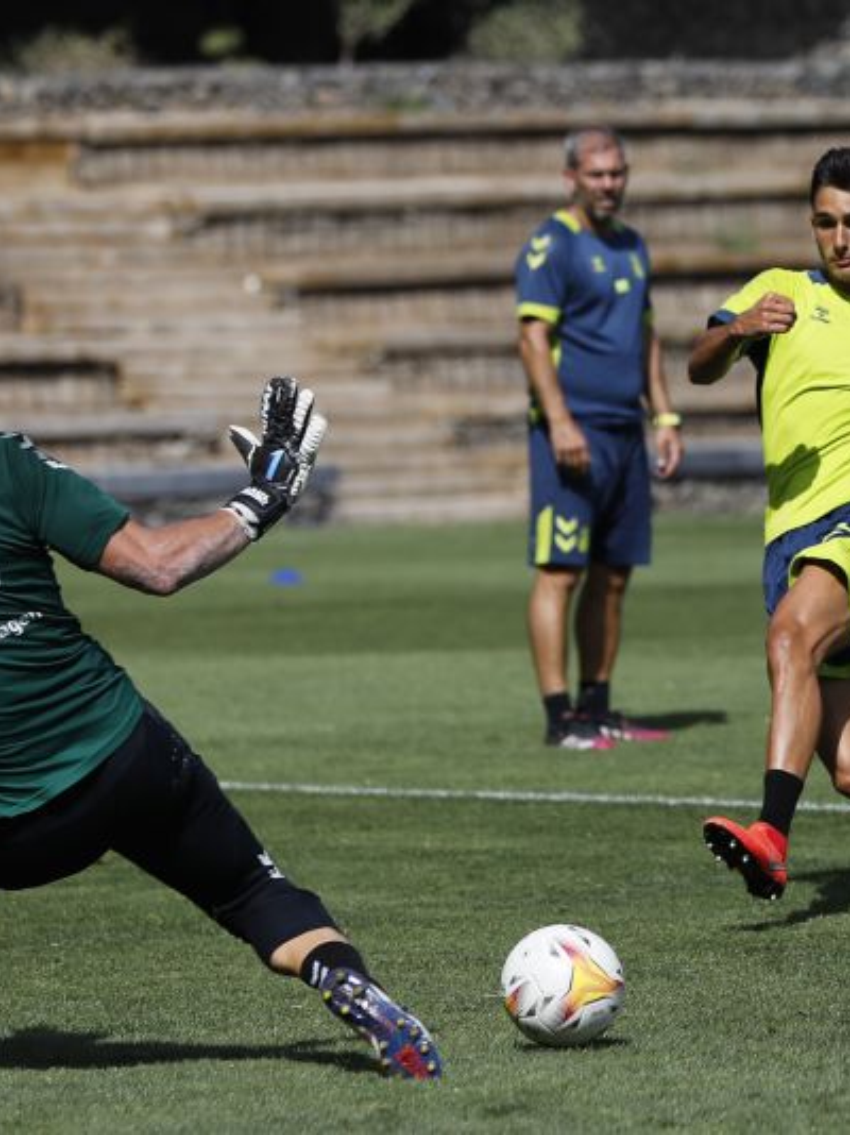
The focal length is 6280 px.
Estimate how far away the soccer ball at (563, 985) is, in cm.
1360.2
